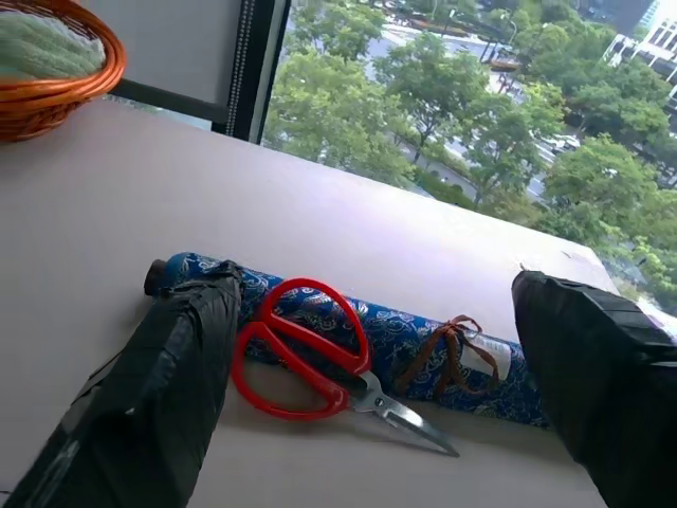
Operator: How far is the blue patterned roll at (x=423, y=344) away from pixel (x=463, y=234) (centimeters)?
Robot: 25.7 centimeters
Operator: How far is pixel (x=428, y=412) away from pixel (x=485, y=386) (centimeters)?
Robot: 4.0 centimeters
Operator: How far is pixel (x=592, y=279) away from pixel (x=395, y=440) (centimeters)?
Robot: 37.9 centimeters
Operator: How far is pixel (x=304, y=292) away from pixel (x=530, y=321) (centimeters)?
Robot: 18.7 centimeters
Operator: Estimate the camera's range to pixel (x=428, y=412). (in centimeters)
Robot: 27.4 centimeters
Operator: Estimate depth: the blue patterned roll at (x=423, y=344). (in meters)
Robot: 0.270 meters
